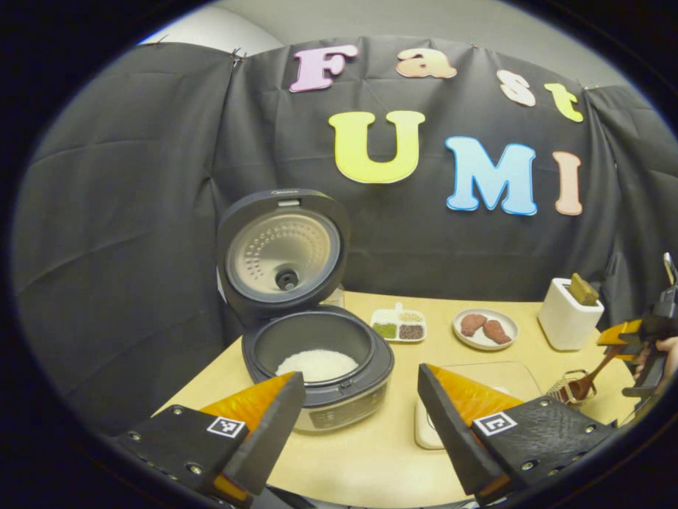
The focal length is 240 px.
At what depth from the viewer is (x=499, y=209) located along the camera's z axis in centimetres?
71.9

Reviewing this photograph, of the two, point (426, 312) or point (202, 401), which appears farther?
point (426, 312)

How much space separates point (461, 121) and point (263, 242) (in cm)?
84.1

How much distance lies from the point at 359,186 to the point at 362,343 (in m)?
0.638

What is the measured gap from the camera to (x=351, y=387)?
0.277 metres

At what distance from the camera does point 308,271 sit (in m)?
0.464

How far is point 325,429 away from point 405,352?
13.08 inches

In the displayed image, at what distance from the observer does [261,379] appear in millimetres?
296

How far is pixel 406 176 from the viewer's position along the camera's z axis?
2.552 feet

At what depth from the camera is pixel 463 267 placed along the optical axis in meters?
0.823

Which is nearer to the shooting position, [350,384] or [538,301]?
[350,384]

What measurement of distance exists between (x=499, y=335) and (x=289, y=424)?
0.679 m

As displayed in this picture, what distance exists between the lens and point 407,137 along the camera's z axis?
731 mm

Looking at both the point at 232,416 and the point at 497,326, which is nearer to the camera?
the point at 232,416

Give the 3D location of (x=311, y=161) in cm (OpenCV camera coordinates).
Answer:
(-11.4, -41.0, 84.8)

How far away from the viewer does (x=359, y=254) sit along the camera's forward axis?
0.908m

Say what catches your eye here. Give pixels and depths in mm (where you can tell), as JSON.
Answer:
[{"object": "rice cooker", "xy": [317, 368], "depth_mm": 427}, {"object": "holder", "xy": [563, 383]}]

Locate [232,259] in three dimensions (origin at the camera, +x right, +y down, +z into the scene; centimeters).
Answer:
(-17.4, 0.8, 35.6)
